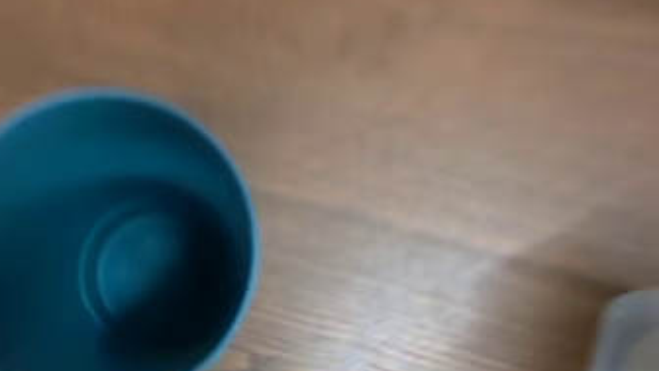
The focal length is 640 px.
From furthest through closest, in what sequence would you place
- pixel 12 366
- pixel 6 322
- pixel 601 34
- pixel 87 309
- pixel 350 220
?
pixel 601 34 > pixel 350 220 > pixel 87 309 > pixel 6 322 > pixel 12 366

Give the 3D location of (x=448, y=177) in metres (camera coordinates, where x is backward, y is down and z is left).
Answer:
(-0.362, -0.004, -0.062)

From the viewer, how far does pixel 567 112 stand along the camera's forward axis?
38.0cm

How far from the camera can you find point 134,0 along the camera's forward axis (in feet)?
1.158

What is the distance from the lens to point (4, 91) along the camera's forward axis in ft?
1.089

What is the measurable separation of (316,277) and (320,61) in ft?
0.394

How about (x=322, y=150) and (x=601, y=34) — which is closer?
(x=322, y=150)

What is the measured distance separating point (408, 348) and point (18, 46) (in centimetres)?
27.0

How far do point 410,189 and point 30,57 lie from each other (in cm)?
22.3

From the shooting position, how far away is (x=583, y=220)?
36.9 centimetres

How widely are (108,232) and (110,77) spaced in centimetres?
9.0

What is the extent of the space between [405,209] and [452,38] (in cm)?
10.2

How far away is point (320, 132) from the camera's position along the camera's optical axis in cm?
35.6

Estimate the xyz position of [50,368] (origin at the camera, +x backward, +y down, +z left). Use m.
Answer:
(-0.188, 0.058, 0.088)

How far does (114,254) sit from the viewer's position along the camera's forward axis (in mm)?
317

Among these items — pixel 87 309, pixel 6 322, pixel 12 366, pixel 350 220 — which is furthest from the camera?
pixel 350 220

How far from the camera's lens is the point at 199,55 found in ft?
1.158

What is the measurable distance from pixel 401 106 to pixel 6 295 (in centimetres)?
23.5

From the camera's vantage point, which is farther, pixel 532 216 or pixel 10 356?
pixel 532 216

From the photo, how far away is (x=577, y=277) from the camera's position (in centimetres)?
36.3

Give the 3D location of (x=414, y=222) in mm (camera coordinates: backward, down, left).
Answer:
(-355, 20, -44)

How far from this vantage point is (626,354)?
0.341 metres

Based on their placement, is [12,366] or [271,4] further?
[271,4]
